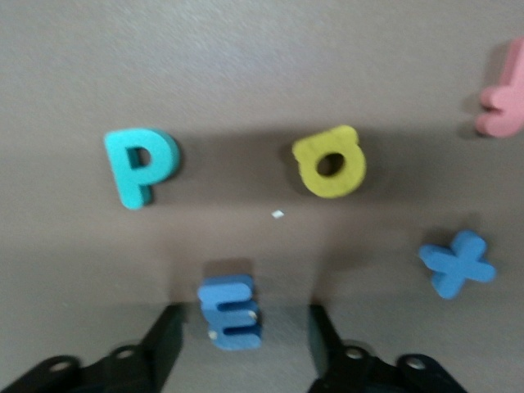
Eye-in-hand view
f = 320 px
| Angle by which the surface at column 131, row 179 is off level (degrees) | 4 deg |
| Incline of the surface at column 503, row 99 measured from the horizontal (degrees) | 3 deg |
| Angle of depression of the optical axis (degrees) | 71 deg |
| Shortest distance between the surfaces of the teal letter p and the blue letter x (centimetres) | 10.5 centimeters |
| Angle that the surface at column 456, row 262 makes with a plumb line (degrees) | 88 deg |
